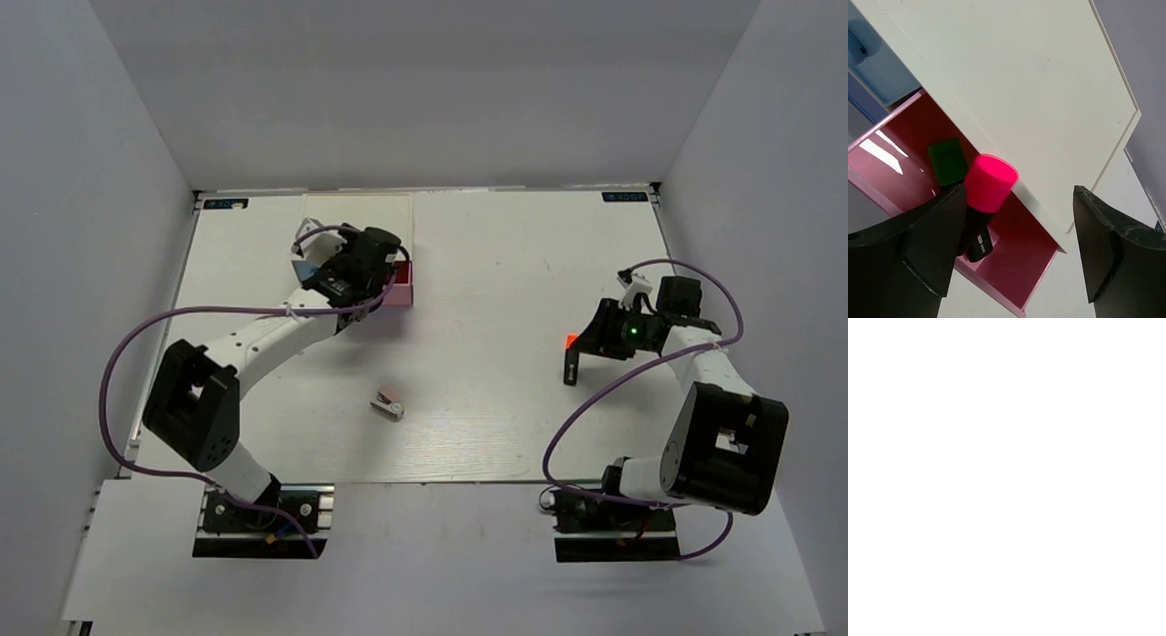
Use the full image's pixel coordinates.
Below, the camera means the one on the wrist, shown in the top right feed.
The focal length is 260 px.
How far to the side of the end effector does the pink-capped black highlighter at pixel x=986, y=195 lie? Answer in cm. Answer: Just about 1.8 centimetres left.
